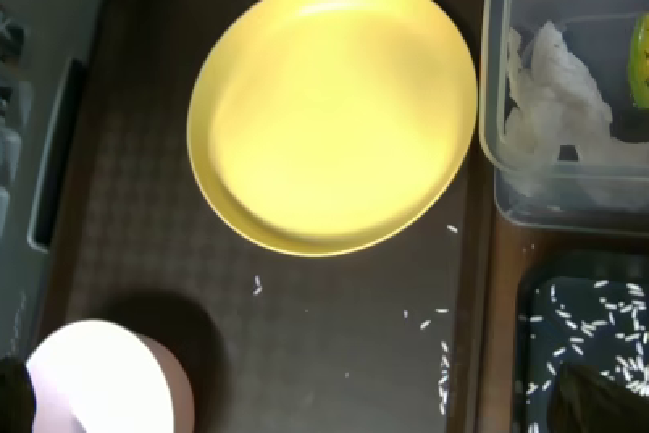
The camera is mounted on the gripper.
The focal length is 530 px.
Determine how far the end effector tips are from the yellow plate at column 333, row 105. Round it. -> Approx. 11 in
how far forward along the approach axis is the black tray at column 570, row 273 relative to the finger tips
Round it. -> Approx. 7 in
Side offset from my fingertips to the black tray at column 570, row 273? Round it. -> Right by 6 in
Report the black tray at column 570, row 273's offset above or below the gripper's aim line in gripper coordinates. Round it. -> Down by 3 in
